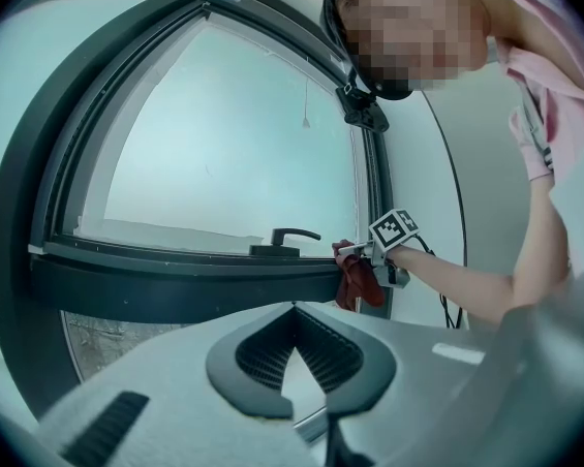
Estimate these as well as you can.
> From the camera, how far is the cloth seen at x=352, y=282 (m)? Return JSON.
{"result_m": 0.373}
> Depth estimate for the spot at x=205, y=346, please. Use m. Return JSON.
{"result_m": 0.057}
> the spot at x=315, y=169 or the spot at x=254, y=350 nearer to camera
Return JSON.
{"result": "spot at x=254, y=350"}
